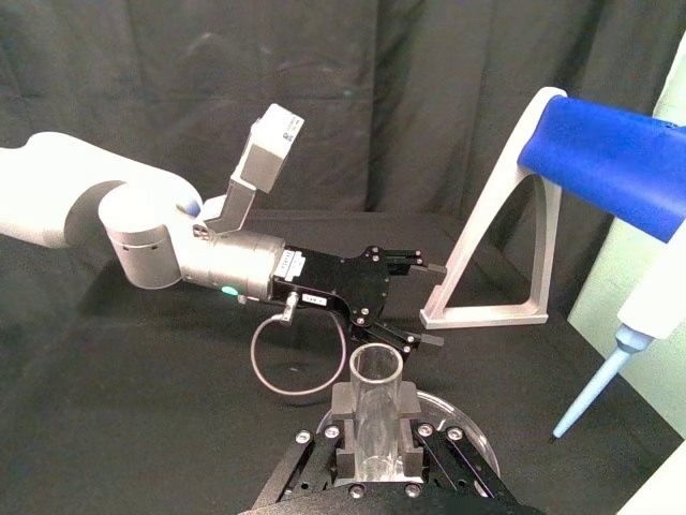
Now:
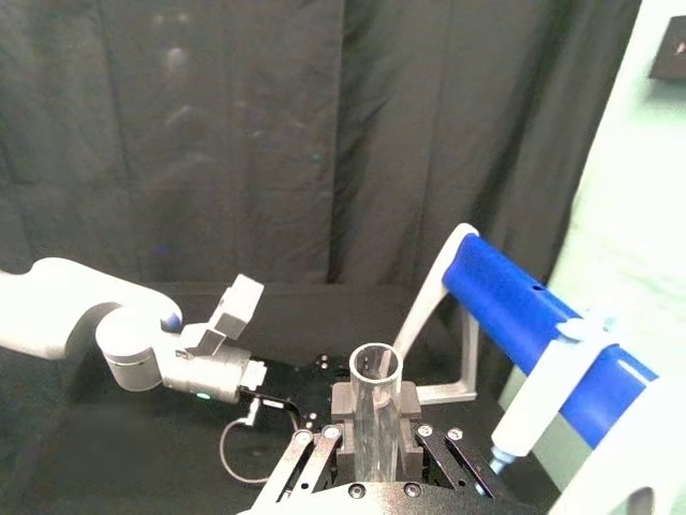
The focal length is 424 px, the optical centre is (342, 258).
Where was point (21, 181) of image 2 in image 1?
[29, 92]
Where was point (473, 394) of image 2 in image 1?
[544, 316]
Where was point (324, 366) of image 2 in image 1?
[375, 258]
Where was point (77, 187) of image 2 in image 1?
[90, 98]
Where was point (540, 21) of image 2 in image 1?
out of view
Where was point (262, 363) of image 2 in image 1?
[299, 253]
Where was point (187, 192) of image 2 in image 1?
[209, 103]
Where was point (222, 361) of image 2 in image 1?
[250, 246]
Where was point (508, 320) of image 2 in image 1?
[625, 178]
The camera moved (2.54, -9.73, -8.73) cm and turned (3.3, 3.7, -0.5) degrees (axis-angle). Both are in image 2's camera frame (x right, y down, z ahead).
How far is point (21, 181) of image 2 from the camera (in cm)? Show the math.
Match in image 1: (29, 92)
Lens distortion: small
Corrected for the turn = (29, 92) rotated by (-3.3, -3.7, 0.5) degrees = (-7, 109)
Shift in y = 109 - 181 = -72 px
Pixels from centre = 109 - 258 = -149 px
Depth = (focal length * move down - pixels from centre * move ahead) / shift = (424 * (-9.73) - (-149) * (-8.73)) / (-72) = (-4125.52 - 1300.77) / (-72) = -5426.29 / (-72) = 75.4 cm
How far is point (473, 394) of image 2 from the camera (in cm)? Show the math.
Match in image 1: (544, 316)
Lens distortion: small
Corrected for the turn = (544, 316) rotated by (-3.3, -3.7, 0.5) degrees = (512, 341)
Shift in y = 341 - 394 = -53 px
Pixels from centre = 341 - 258 = 83 px
Depth = (focal length * move down - pixels from centre * move ahead) / shift = (424 * (-9.73) - 83 * (-8.73)) / (-53) = (-4125.52 - (-724.59)) / (-53) = -3400.93 / (-53) = 64.2 cm
